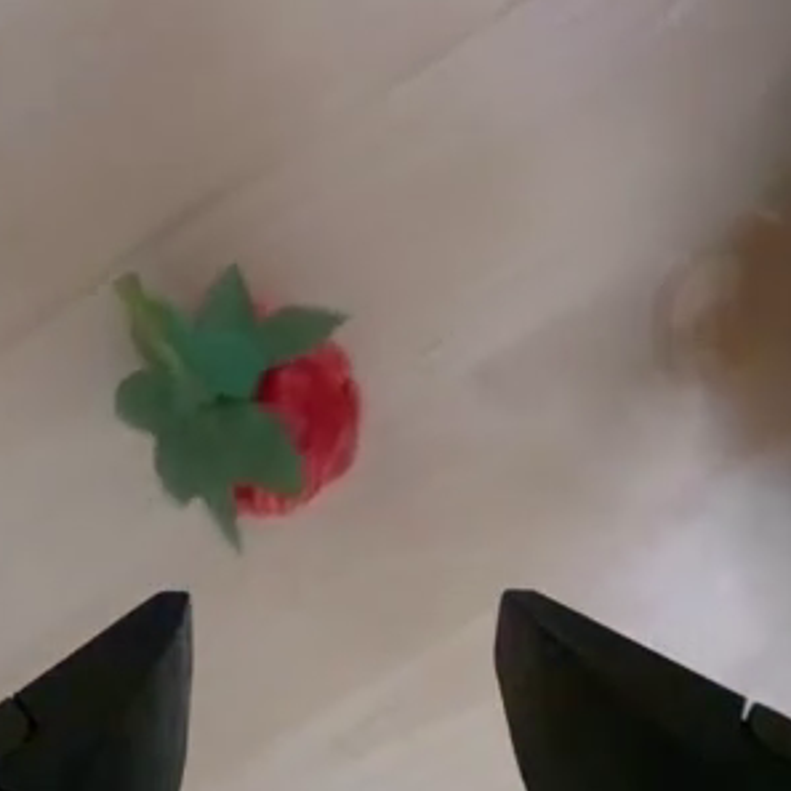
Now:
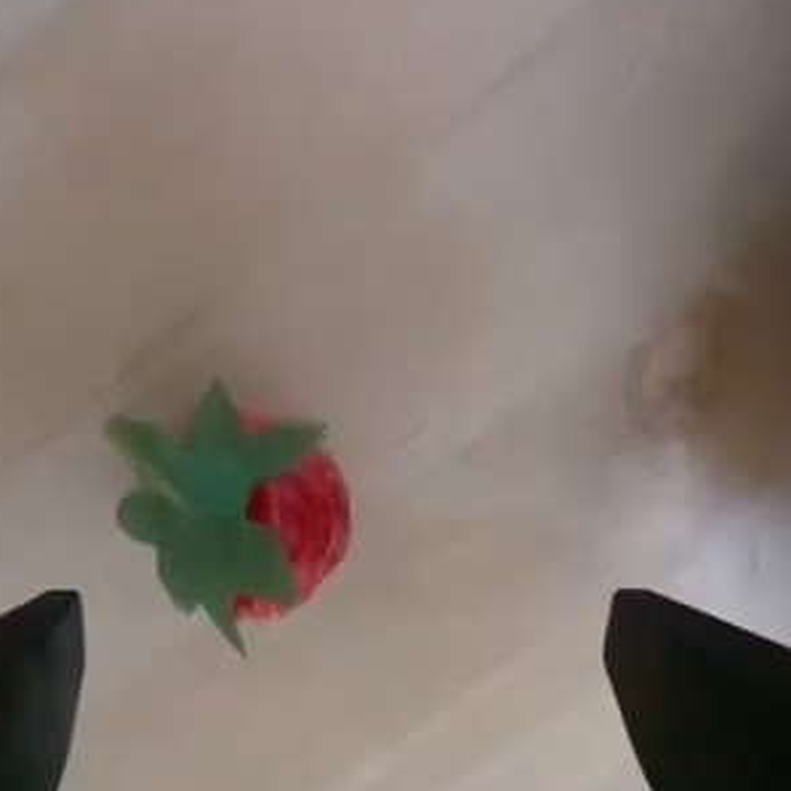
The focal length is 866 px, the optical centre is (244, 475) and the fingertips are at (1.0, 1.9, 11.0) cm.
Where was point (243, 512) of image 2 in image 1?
[252, 395]
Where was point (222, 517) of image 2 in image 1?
[228, 400]
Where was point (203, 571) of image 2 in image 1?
[202, 463]
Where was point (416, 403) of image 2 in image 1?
[437, 310]
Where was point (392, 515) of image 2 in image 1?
[403, 427]
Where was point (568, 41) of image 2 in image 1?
out of view
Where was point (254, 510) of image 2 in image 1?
[263, 392]
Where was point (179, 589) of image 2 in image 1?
[176, 482]
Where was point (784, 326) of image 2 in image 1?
out of view
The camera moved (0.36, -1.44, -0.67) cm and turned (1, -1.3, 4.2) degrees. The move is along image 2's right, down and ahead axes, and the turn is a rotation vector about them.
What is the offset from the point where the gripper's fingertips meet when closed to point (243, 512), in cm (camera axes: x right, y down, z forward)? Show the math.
In image 1: (252, 395)
Lens distortion: small
Without the rotation = (252, 395) rotated by (-1, 1.3, -4.2) degrees = (266, 409)
Disparity in y = 409 − 512 = -103 px
Pixels from centre = 409 − 475 = -66 px
Depth = (focal length × move down − pixels from centre × move ahead) ÷ disparity = (866 × (-1.44) − (-66) × (-0.67)) ÷ (-103) = (-1247.04 − 44.22) ÷ (-103) = -1291.26 ÷ (-103) = 12.5 cm
Right of the camera = (x − centre x) × depth ÷ focal length = (243 − 244) × 12.5 ÷ 866 = 0.0 cm
Down from the camera = (y − centre y) × depth ÷ focal length = (512 − 475) × 12.5 ÷ 866 = 0.5 cm
From the fingertips = (right, down, depth) − fingertips = (0.0, 0.5, 12.5) − (1.0, 1.9, 11.0) = (-1.0, -1.4, 1.5) cm
If I closed now, would that point be between the fingertips? no
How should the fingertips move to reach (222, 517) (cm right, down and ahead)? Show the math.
In image 1: (228, 400)
Lens distortion: small
Without the rotation = (228, 400) rotated by (-1, 1.3, -4.2) degrees = (243, 416)
Disparity in y = 416 − 517 = -101 px
Pixels from centre = 416 − 475 = -59 px
Depth = (focal length × move down − pixels from centre × move ahead) ÷ disparity = (866 × (-1.44) − (-59) × (-0.67)) ÷ (-101) = (-1247.04 − 39.53) ÷ (-101) = -1286.57 ÷ (-101) = 12.7 cm
Right of the camera = (x − centre x) × depth ÷ focal length = (222 − 244) × 12.7 ÷ 866 = -0.3 cm
Down from the camera = (y − centre y) × depth ÷ focal length = (517 − 475) × 12.7 ÷ 866 = 0.6 cm
From the fingertips = (right, down, depth) − fingertips = (-0.3, 0.6, 12.7) − (1.0, 1.9, 11.0) = (-1.3, -1.3, 1.7) cm
If I closed now, would that point be between the fingertips? no
